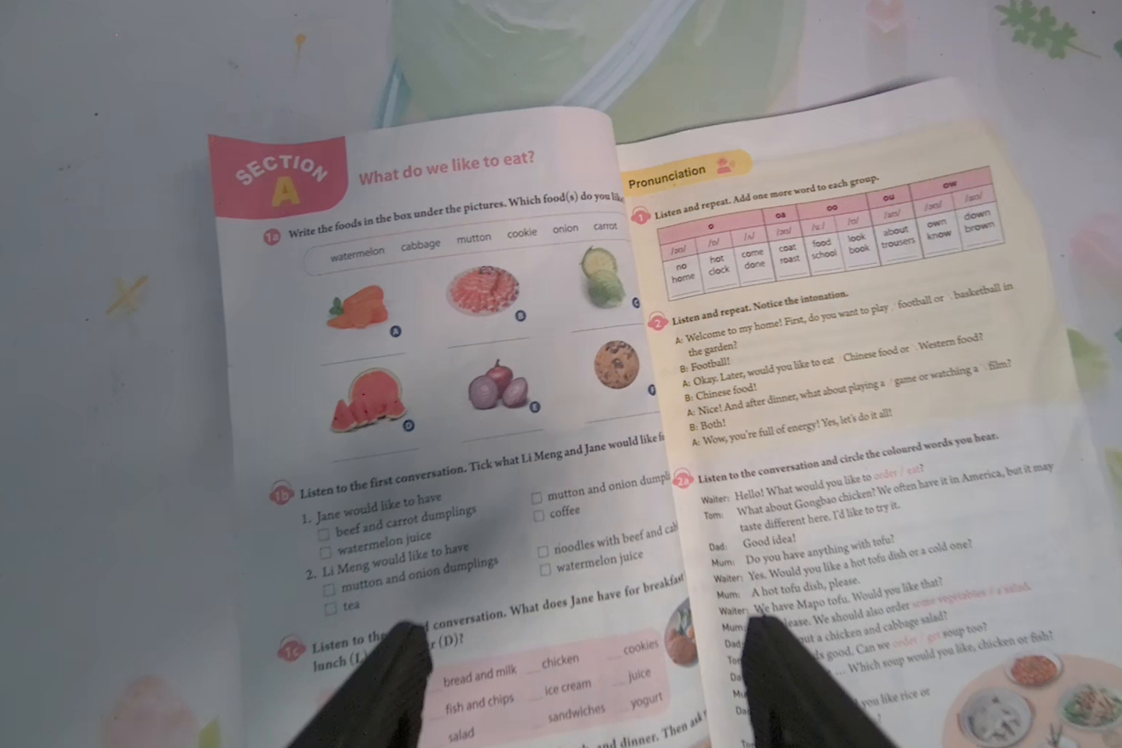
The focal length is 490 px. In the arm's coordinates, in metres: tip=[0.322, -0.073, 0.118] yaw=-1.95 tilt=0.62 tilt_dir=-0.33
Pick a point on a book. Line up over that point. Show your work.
Book: at (850, 372)
Spot straight below the gripper: (598, 520)
Error right in the picture ~ 0.100 m
Error up in the picture ~ 0.053 m
Picture right, in the arm's axes = (cos(yaw), sin(yaw)) = (cos(-1.95), sin(-1.95)) = (-0.370, -0.929)
Picture up, in the arm's axes = (-sin(yaw), cos(yaw)) = (0.929, -0.370)
Move = error right * picture right + error up * picture up = 0.100 * (-0.370, -0.929) + 0.053 * (0.929, -0.370) = (0.012, -0.113) m
New position = tip + move = (0.322, -0.073) + (0.012, -0.113) = (0.334, -0.186) m
Distance to move = sqrt(0.012**2 + (-0.113)**2) = 0.114 m
Already lined up (within 0.02 m)? 0.114 >= 0.02, so no
